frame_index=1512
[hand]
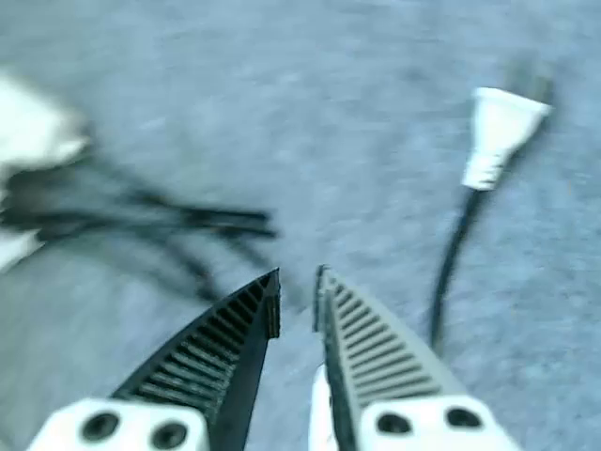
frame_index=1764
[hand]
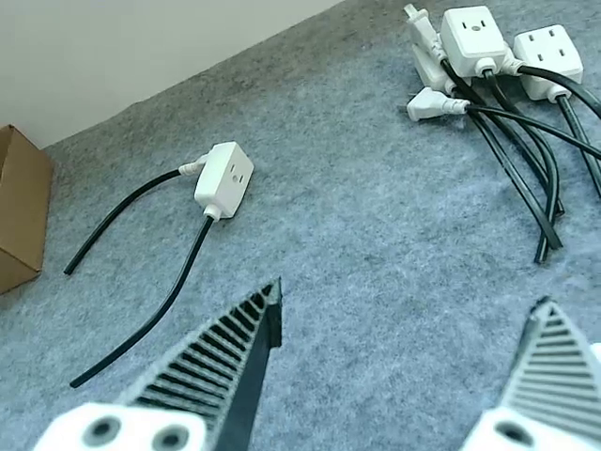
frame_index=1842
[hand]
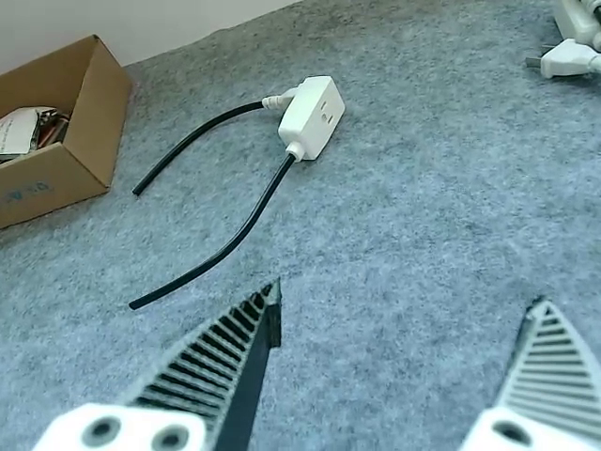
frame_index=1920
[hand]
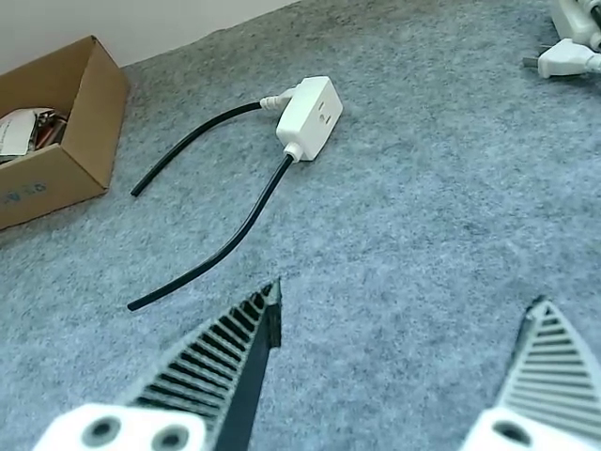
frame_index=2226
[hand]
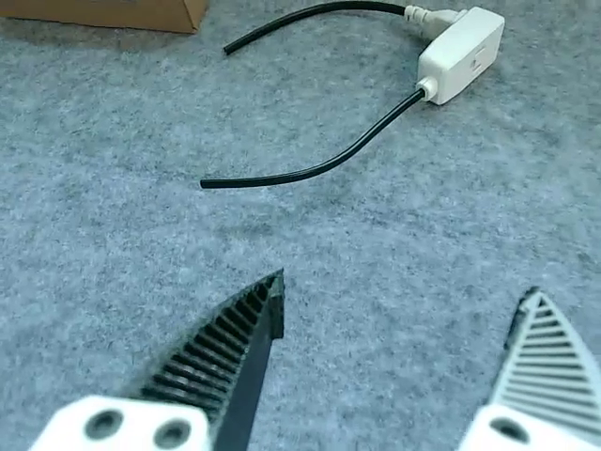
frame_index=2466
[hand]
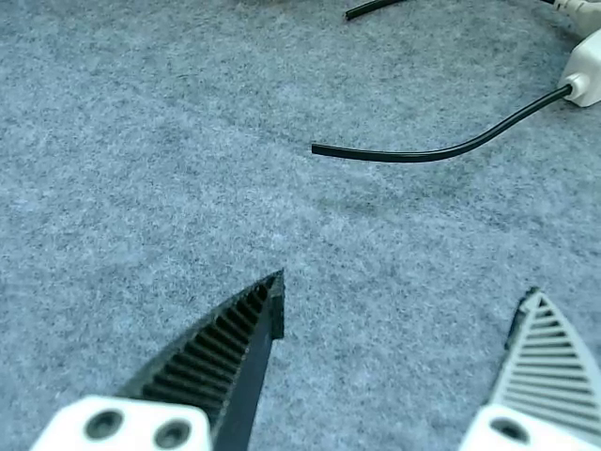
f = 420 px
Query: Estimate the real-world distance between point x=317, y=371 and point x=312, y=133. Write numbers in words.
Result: fourteen centimetres
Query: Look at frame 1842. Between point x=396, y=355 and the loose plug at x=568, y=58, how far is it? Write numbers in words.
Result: twenty-three centimetres
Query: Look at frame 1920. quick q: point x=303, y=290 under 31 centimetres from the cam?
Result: yep
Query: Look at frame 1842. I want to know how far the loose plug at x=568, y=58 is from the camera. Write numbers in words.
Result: twenty-eight centimetres
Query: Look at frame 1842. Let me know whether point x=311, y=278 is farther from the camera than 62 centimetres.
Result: nope
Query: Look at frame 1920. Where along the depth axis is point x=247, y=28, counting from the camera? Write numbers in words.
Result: fifty centimetres
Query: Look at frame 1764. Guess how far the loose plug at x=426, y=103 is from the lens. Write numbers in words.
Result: thirty-two centimetres
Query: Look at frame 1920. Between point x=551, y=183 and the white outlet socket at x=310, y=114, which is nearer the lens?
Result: point x=551, y=183
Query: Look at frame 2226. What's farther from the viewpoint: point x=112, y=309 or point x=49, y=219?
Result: point x=49, y=219
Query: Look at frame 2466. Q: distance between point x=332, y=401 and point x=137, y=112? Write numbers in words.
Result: twenty-two centimetres
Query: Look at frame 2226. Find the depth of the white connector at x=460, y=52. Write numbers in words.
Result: twenty-five centimetres
